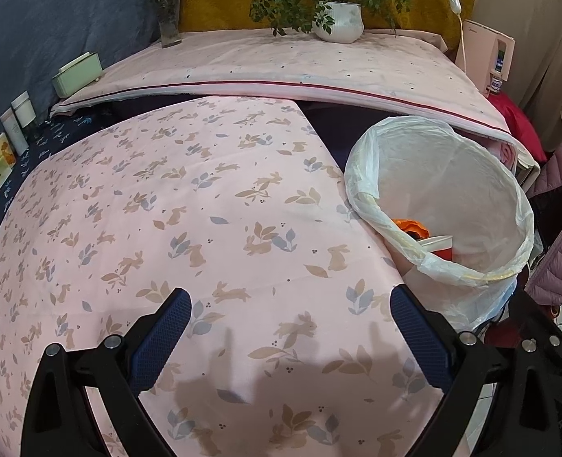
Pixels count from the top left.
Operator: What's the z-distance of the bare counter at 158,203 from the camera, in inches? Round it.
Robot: 10in or so.
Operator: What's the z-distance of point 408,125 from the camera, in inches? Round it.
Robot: 12in or so.
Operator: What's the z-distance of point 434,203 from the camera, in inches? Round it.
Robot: 15in or so.
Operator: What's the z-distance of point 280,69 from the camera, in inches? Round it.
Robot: 16in or so.
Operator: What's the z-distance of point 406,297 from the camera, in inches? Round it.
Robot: 4in or so.
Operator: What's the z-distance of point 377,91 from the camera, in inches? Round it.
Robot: 14in or so.
